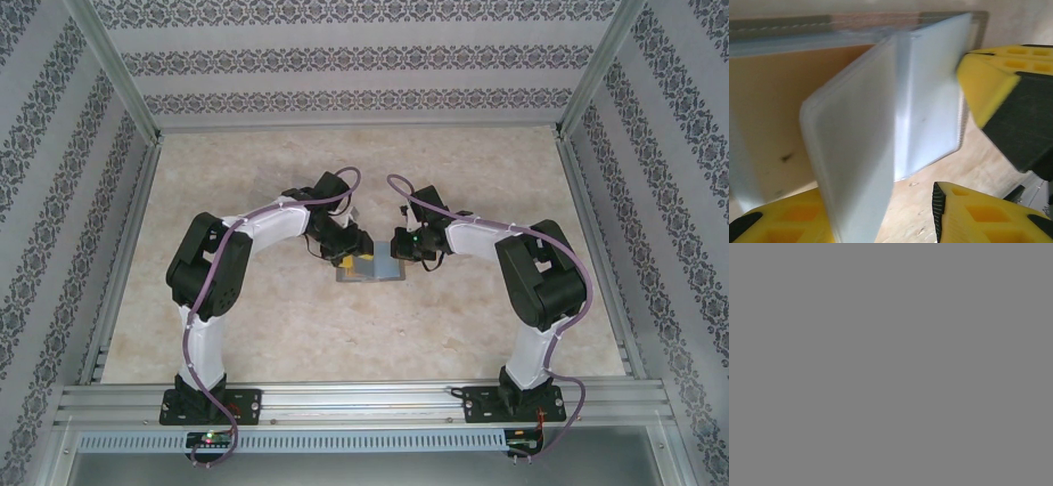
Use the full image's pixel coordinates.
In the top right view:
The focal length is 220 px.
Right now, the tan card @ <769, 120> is 0.057 meters from the gripper tips.
